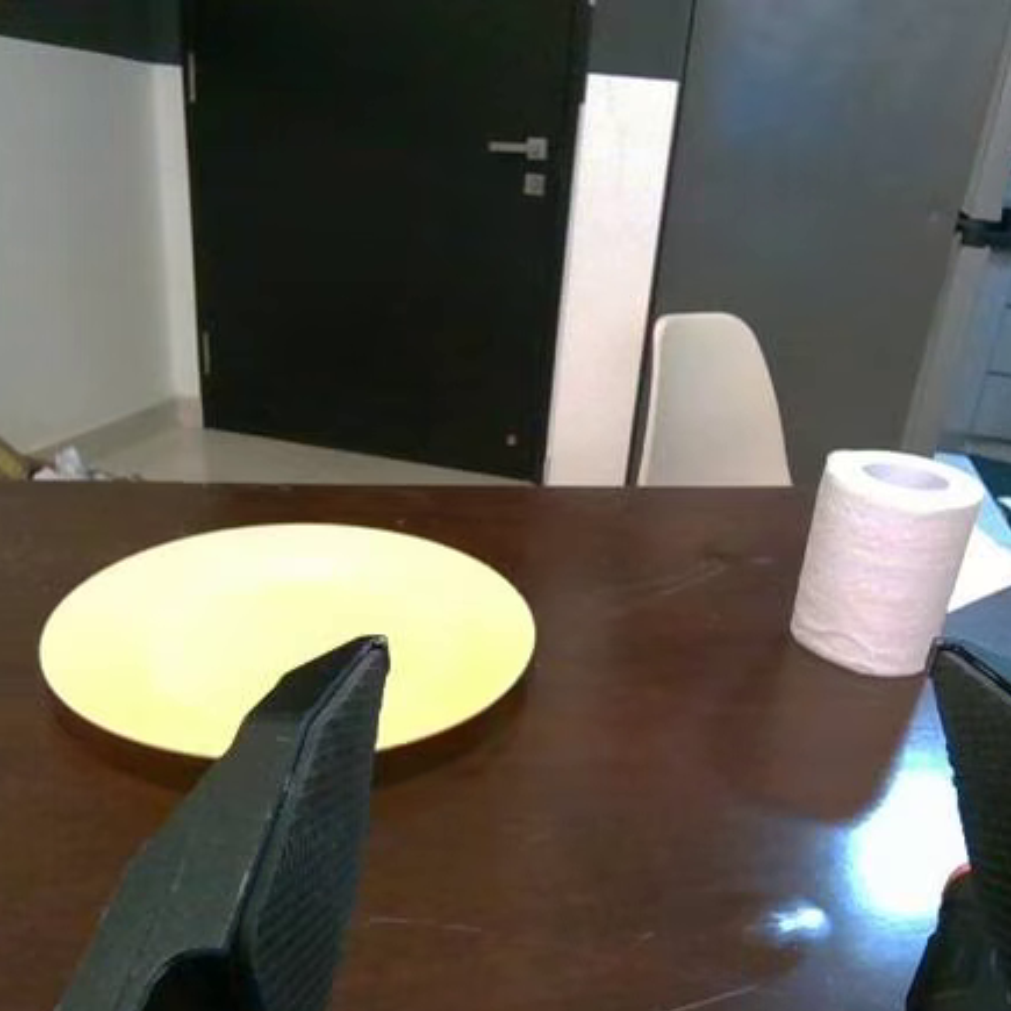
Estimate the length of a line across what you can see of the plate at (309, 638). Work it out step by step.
Real span ≈ 21.1 cm
Endpoints: (40, 649), (532, 629)
Apparent span = √((532 − 40)² + (649 − 629)²) = 492 px
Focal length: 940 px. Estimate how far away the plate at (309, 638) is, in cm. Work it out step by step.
Distance = focal length × real span ÷ apparent span = 940 × 21.1 ÷ 492 = 40.3 cm
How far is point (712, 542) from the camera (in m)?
0.62
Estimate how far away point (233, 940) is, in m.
0.06
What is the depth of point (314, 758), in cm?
8.1
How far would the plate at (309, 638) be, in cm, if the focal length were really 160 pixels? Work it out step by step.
Distance = focal length × real span ÷ apparent span = 160 × 21.1 ÷ 492 = 6.9 cm
